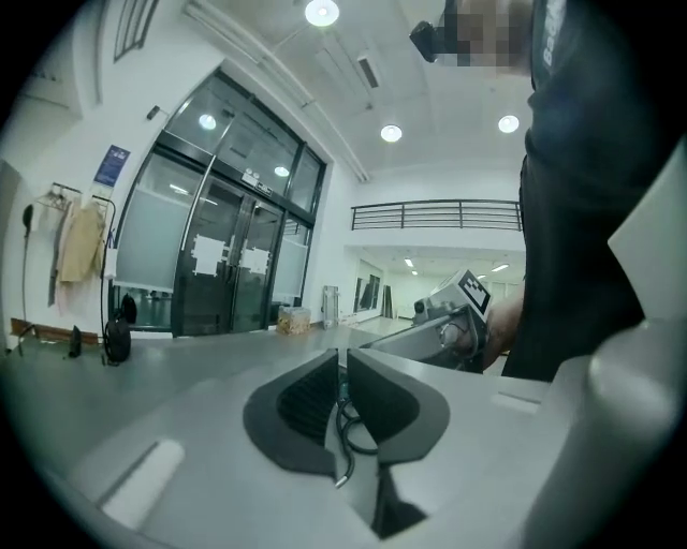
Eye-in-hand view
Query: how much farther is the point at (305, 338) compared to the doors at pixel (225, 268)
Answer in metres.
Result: 0.73 meters
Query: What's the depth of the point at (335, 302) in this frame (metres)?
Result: 4.30 meters
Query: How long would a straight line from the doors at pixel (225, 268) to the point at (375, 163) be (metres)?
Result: 4.94 meters
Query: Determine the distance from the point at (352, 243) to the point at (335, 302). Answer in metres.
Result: 1.73 meters
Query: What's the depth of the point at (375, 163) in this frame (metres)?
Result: 4.48 meters
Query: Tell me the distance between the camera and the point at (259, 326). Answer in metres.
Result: 2.85 meters
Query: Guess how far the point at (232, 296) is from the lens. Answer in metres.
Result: 2.38 meters
